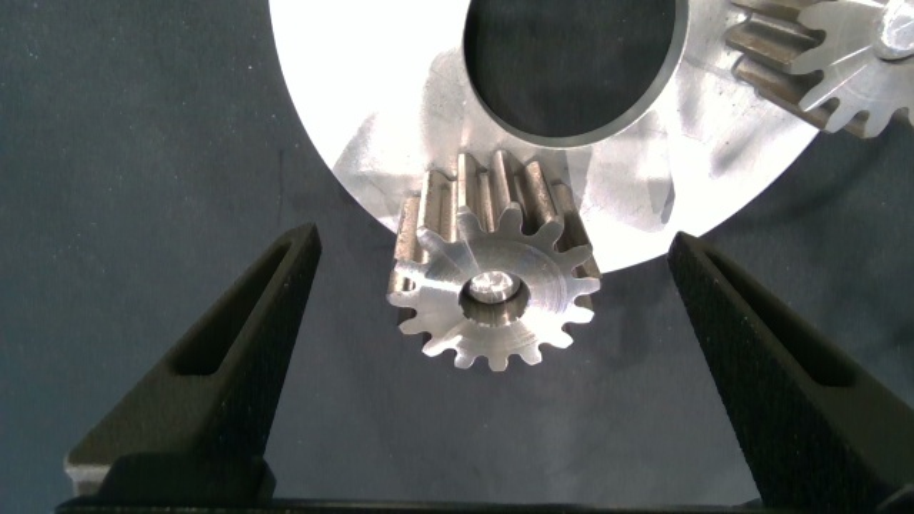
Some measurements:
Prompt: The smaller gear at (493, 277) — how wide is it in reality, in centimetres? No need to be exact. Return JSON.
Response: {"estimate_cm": 5}

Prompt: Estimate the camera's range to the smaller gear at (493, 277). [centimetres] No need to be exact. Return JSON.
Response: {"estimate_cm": 11}

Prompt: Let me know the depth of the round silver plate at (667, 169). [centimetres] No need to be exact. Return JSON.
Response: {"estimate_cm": 13}

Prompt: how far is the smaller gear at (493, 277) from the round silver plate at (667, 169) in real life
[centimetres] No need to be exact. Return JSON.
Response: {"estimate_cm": 6}

